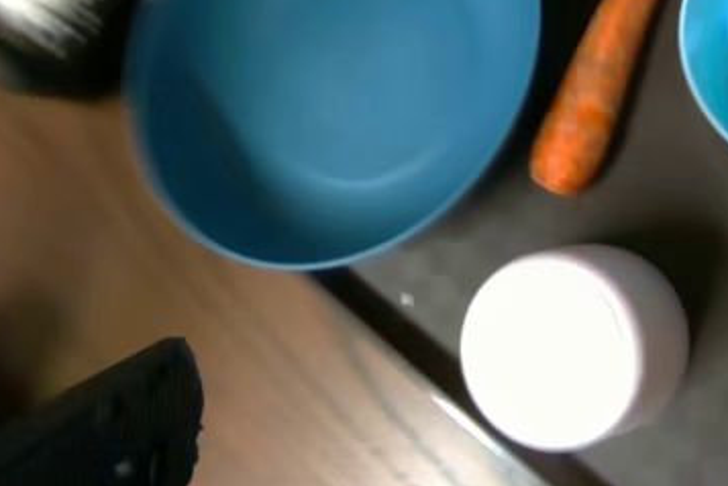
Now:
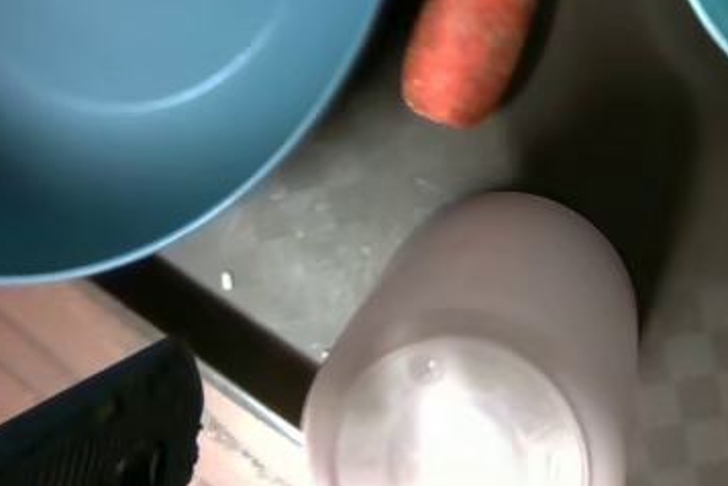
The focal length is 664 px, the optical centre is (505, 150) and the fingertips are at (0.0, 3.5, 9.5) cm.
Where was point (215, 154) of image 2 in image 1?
[404, 207]
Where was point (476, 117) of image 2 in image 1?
[576, 187]
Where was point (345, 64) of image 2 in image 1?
[491, 152]
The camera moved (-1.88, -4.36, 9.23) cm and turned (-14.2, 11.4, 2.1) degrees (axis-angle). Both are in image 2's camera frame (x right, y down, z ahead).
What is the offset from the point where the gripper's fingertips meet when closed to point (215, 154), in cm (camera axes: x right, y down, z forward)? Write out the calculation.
Match in image 1: (404, 207)
Lens distortion: small
Without the rotation = (404, 207) rotated by (14.2, -11.4, -2.1) degrees = (260, 46)
Parallax in y = 46 - 154 = -108 px
Pixels from centre = 46 - 150 = -104 px
Depth = (focal length * move down - pixels from centre * move ahead) / parallax = (664 * (-4.36) - (-104) * 9.23) / (-108) = (-2895.04 - (-959.92)) / (-108) = -1935.12 / (-108) = 17.9 cm
Right of the camera = (x - centre x) * depth / focal length = (215 - 505) * 17.9 / 664 = -7.8 cm
Down from the camera = (y - centre y) * depth / focal length = (154 - 150) * 17.9 / 664 = 0.1 cm
Offset = (right, down, depth) - fingertips = (-7.8, 0.1, 17.9) - (0.0, 3.5, 9.5) = (-7.8, -3.4, 8.4) cm
Would closing now pinch that exact spot? no
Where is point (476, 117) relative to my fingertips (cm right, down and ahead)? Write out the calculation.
Match in image 1: (576, 187)
Lens distortion: small
Without the rotation = (576, 187) rotated by (14.2, -11.4, -2.1) degrees = (441, 20)
Parallax in y = 20 - 117 = -97 px
Pixels from centre = 20 - 150 = -130 px
Depth = (focal length * move down - pixels from centre * move ahead) / parallax = (664 * (-4.36) - (-130) * 9.23) / (-97) = (-2895.04 - (-1199.9)) / (-97) = -1695.14 / (-97) = 17.5 cm
Right of the camera = (x - centre x) * depth / focal length = (476 - 505) * 17.5 / 664 = -0.8 cm
Down from the camera = (y - centre y) * depth / focal length = (117 - 150) * 17.5 / 664 = -0.9 cm
Offset = (right, down, depth) - fingertips = (-0.8, -0.9, 17.5) - (0.0, 3.5, 9.5) = (-0.8, -4.4, 8.0) cm
Would closing now pinch that exact spot? no
